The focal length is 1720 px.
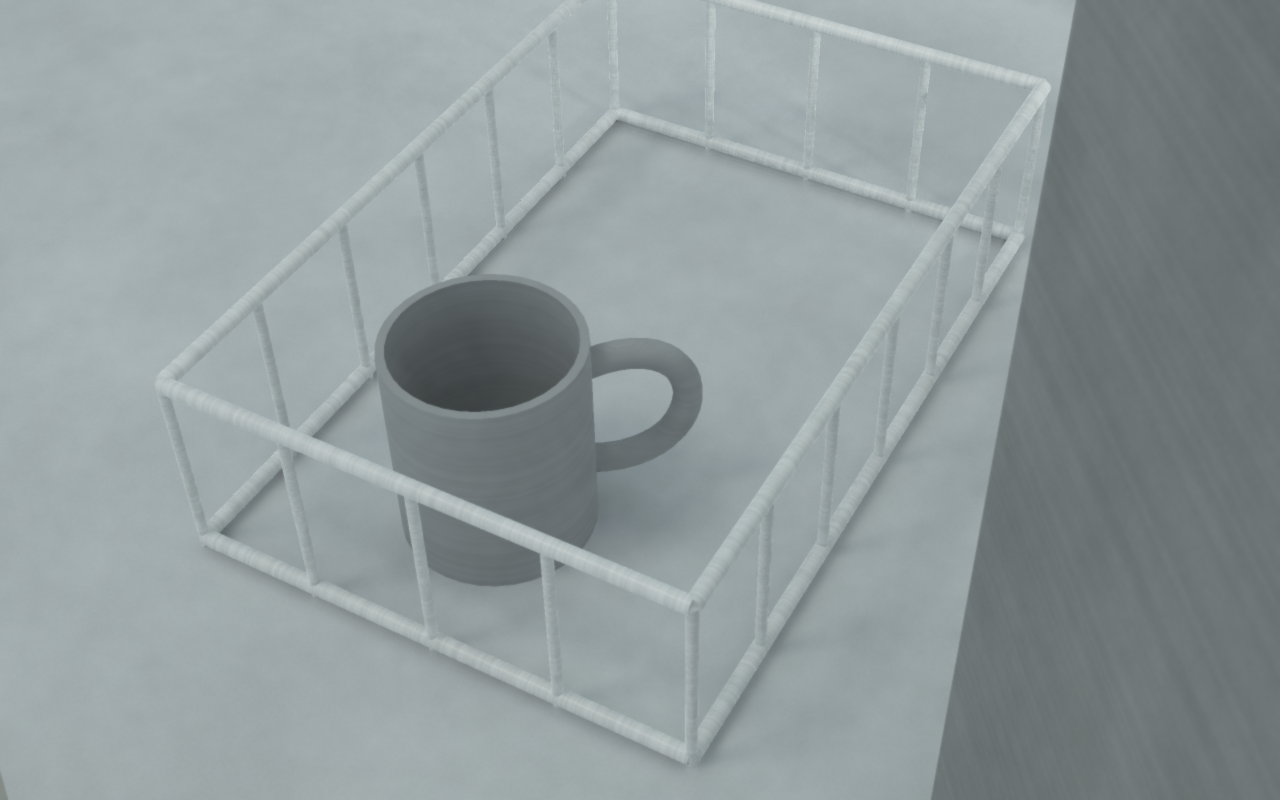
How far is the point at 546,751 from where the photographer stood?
0.515 meters

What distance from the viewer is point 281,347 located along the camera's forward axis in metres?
0.647

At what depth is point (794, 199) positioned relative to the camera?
2.318 feet

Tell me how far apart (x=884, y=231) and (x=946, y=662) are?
0.705ft

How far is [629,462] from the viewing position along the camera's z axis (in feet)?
1.883

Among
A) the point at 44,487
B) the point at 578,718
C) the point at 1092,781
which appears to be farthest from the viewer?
the point at 44,487

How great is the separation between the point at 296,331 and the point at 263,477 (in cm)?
8.2

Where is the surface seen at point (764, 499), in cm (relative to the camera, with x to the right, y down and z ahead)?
(3.5, 2.8, 48.4)

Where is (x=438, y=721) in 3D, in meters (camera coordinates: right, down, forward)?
(-0.061, 0.098, 0.523)

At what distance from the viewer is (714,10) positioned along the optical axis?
68.5 cm

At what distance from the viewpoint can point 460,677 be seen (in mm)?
535

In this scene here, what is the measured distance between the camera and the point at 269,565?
1.842 ft

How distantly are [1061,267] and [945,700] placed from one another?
9.73 inches

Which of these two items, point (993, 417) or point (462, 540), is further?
point (993, 417)

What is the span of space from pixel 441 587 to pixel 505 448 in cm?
6.8

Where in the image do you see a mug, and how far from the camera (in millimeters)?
[519,446], 519 millimeters

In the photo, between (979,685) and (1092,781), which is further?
(979,685)

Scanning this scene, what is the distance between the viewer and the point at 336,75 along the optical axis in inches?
30.63
